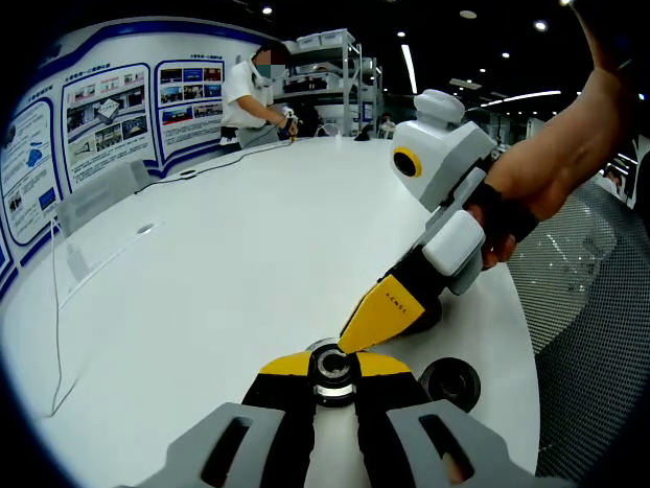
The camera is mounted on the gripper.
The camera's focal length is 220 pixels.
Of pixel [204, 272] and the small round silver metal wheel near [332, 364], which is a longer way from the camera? Pixel [204, 272].
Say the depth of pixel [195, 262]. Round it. 24 centimeters.
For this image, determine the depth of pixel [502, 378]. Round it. 10 centimeters.
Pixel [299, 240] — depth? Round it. 27 centimeters.
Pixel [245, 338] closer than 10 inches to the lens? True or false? True.
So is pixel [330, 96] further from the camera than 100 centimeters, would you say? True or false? True.
